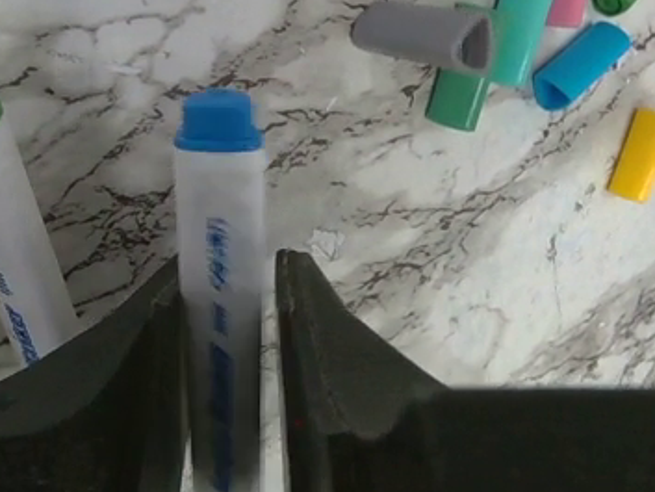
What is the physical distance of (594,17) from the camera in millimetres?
214

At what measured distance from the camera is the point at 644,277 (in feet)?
0.970

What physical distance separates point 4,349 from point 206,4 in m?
0.078

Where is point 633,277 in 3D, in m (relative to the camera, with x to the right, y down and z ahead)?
(0.117, 0.011, 0.290)

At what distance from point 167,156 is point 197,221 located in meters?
0.042

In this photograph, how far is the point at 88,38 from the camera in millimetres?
125

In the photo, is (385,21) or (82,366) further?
(385,21)

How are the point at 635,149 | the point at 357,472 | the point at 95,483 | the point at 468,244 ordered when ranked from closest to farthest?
the point at 357,472
the point at 95,483
the point at 468,244
the point at 635,149

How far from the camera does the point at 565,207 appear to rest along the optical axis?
242mm

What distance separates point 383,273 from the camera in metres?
0.199

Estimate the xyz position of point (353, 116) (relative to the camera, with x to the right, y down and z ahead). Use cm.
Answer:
(0.6, -3.1, 17.1)

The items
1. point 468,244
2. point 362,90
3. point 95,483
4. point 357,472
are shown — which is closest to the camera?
point 357,472

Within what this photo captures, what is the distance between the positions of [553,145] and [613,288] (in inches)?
3.26

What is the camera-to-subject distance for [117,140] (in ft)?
0.447

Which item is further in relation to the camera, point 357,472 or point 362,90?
point 362,90

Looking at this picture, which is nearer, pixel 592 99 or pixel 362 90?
pixel 362 90

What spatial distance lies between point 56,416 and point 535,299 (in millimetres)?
206

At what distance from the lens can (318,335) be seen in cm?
9.9

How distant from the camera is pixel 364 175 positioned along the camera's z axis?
0.181 meters

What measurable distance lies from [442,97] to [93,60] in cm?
9.0

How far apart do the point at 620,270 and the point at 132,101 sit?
210 millimetres

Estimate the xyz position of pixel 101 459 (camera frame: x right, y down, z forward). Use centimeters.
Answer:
(-2.2, 2.1, 7.2)

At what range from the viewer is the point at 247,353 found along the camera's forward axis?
120mm
